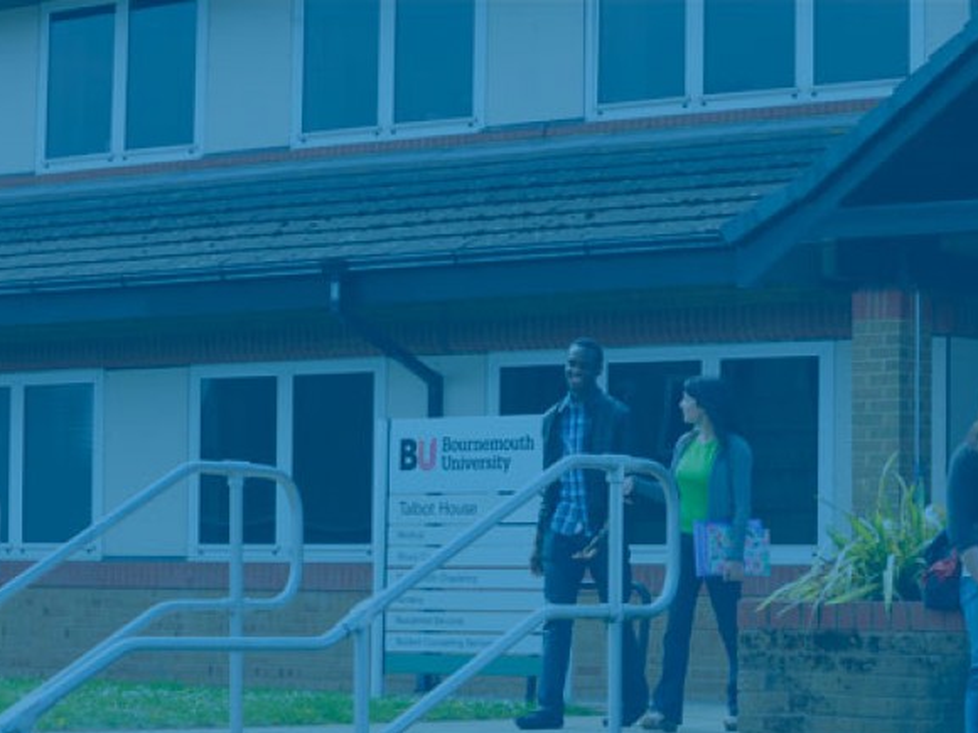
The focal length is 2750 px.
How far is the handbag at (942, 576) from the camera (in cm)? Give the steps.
Endpoints: (943, 531), (943, 612)
True size ≈ 30.9 cm
Apparent size = 612 - 531 = 81 px
Distance = focal length · true size / apparent size = 2750 · 30.9 / 81 = 1049.1 cm
